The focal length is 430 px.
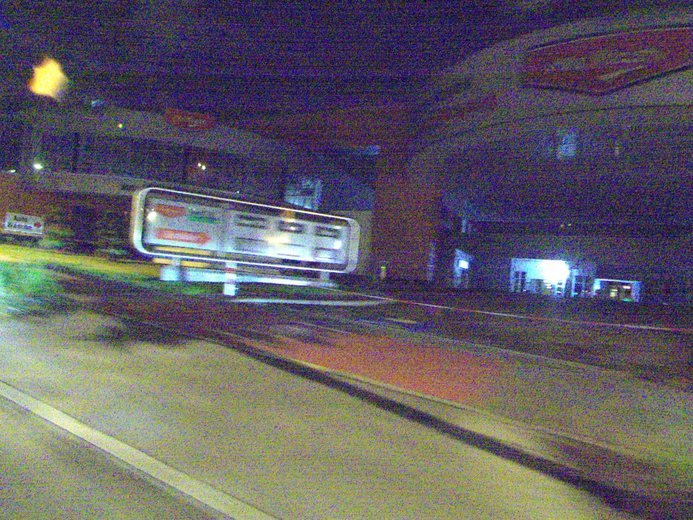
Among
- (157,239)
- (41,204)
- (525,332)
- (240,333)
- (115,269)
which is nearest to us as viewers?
(240,333)

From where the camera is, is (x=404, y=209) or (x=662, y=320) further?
(x=404, y=209)

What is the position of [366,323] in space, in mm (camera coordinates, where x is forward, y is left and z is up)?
(10163, -468, -1443)

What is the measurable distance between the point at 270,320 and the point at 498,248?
48006 mm

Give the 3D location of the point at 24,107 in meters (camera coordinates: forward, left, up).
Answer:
(10.90, 8.23, 3.73)

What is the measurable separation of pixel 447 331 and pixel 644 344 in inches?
200

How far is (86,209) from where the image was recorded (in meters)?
41.7

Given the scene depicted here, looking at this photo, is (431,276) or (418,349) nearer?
(418,349)

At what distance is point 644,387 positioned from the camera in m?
6.60

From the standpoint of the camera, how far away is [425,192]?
139 feet

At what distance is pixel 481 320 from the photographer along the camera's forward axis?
12.4m

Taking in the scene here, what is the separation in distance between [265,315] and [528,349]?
5.70 meters

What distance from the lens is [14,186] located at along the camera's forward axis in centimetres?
3576

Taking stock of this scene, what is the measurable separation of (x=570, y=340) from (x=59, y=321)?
10735 millimetres

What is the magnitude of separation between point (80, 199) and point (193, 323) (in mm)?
41170

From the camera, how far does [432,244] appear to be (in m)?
42.5

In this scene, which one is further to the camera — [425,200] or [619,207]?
[619,207]

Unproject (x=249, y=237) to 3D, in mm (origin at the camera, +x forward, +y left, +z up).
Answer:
(15419, 3509, 794)

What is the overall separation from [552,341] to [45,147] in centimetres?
5077

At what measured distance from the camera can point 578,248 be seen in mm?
48811

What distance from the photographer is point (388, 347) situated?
750cm

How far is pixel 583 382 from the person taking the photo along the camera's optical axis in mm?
6484

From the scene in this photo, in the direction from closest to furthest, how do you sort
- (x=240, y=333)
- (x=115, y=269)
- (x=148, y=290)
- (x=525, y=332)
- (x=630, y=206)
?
(x=240, y=333), (x=525, y=332), (x=148, y=290), (x=115, y=269), (x=630, y=206)
